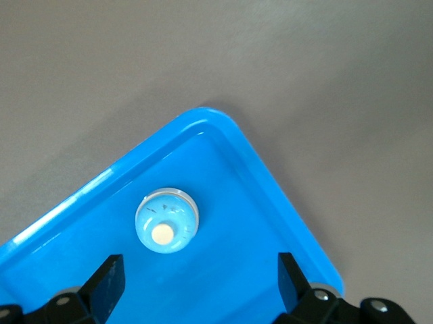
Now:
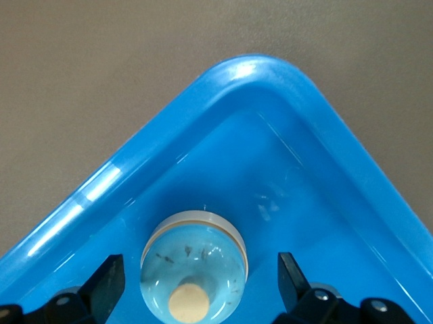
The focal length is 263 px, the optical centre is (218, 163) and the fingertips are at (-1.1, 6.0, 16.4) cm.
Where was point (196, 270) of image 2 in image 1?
[168, 218]
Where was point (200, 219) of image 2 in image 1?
[172, 192]
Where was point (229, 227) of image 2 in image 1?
[188, 198]
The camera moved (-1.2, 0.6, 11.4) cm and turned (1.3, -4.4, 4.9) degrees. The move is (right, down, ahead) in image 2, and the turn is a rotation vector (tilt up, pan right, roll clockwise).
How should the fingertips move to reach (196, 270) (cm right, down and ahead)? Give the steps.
In image 1: (168, 218)
Lens distortion: small
With the camera's turn undone = (168, 218) rotated by (-1.3, 4.4, -4.9) degrees = (194, 227)
Shift in y = 227 - 270 = -43 px
Pixels from centre = 227 - 163 = 64 px
Depth = (focal length * move down - pixels from centre * move ahead) / shift = (263 * 0.6 - 64 * 11.4) / (-43) = (157.8 - 729.6) / (-43) = -571.8 / (-43) = 13.3 cm
Right of the camera = (x - centre x) * depth / focal length = (196 - 218) * 13.3 / 263 = -1.1 cm
Down from the camera = (y - centre y) * depth / focal length = (270 - 163) * 13.3 / 263 = 5.4 cm
Offset = (right, down, depth) - fingertips = (-1.1, 5.4, 13.3) - (-1.1, 6.0, 16.4) = (0.0, -0.6, -3.1) cm
Between the fingers? maybe
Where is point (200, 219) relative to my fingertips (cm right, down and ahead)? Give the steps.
In image 1: (172, 192)
Lens distortion: small
With the camera's turn undone = (172, 192) rotated by (-1.3, 4.4, -4.9) degrees = (195, 201)
Shift in y = 201 - 219 = -18 px
Pixels from centre = 201 - 163 = 38 px
Depth = (focal length * move down - pixels from centre * move ahead) / shift = (263 * 0.6 - 38 * 11.4) / (-18) = (157.8 - 433.2) / (-18) = -275.4 / (-18) = 15.3 cm
Right of the camera = (x - centre x) * depth / focal length = (200 - 218) * 15.3 / 263 = -1.0 cm
Down from the camera = (y - centre y) * depth / focal length = (219 - 163) * 15.3 / 263 = 3.3 cm
Offset = (right, down, depth) - fingertips = (-1.0, 3.3, 15.3) - (-1.1, 6.0, 16.4) = (0.1, -2.7, -1.1) cm
Between the fingers? no
